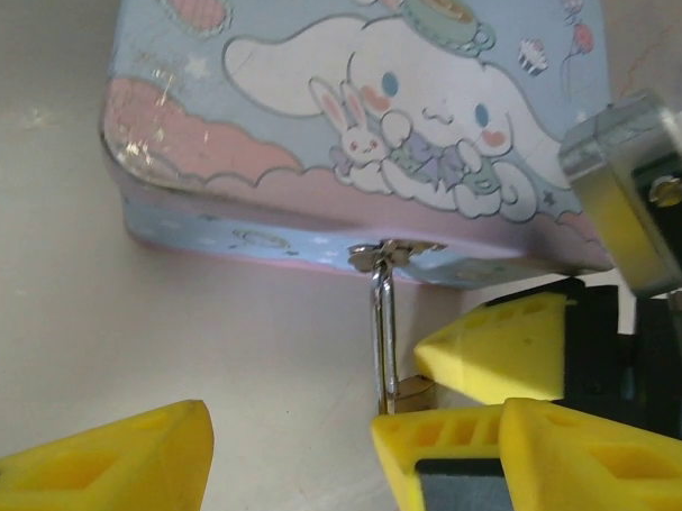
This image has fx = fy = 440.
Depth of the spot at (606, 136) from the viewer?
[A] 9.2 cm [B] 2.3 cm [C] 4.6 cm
A
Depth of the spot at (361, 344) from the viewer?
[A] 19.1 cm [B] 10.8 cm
A
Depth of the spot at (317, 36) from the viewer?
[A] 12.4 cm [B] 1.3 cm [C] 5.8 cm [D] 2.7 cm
A
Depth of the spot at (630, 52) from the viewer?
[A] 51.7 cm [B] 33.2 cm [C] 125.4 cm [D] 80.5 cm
B
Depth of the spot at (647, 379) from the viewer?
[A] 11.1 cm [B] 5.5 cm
A
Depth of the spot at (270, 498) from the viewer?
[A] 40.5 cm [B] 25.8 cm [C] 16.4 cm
C
